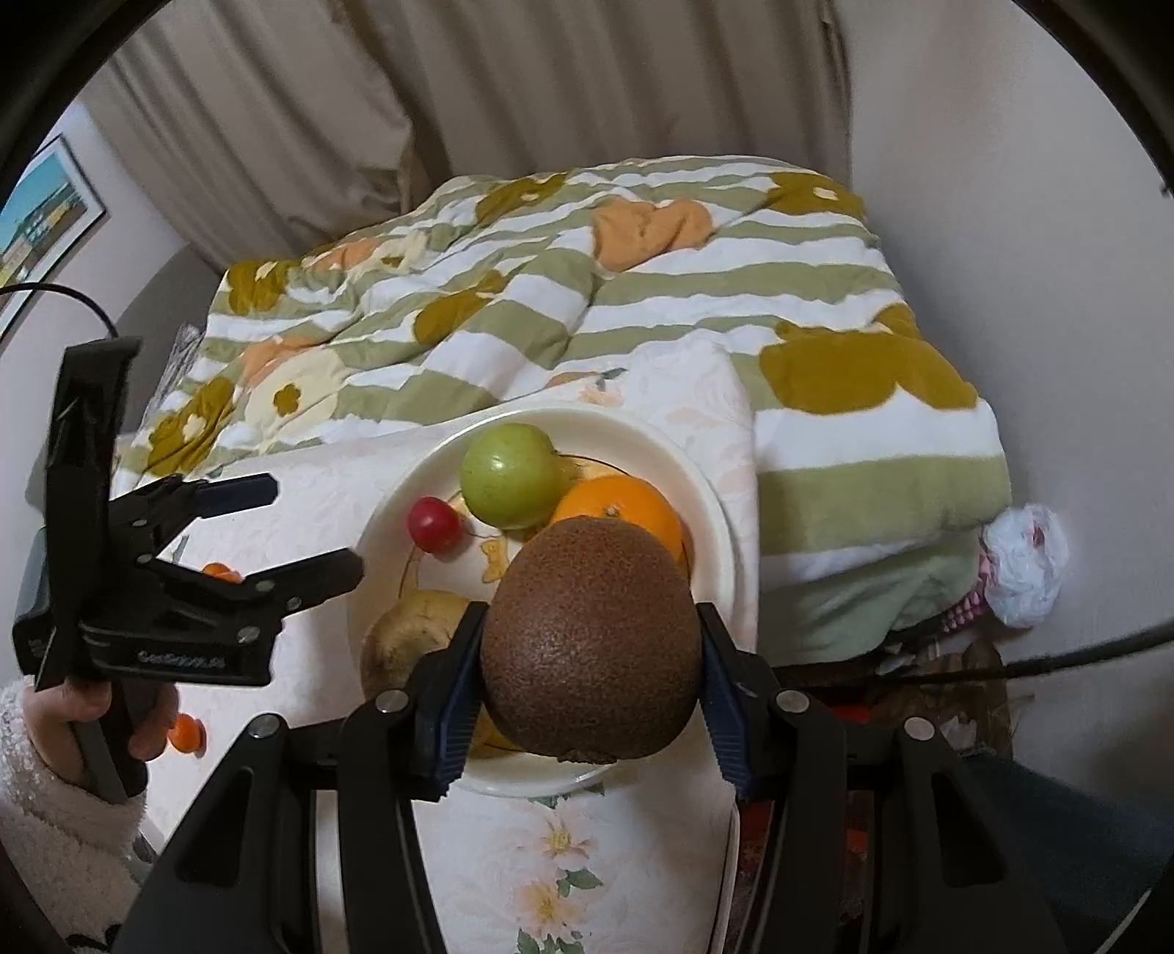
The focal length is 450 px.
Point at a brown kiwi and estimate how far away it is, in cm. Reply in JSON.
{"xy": [593, 634], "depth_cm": 8.8}
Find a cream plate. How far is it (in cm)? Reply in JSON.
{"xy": [605, 439], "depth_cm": 23.8}
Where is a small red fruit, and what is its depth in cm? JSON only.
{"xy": [434, 525], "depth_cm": 23.2}
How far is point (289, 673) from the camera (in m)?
0.243
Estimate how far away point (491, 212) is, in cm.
86.4
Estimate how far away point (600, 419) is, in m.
0.233
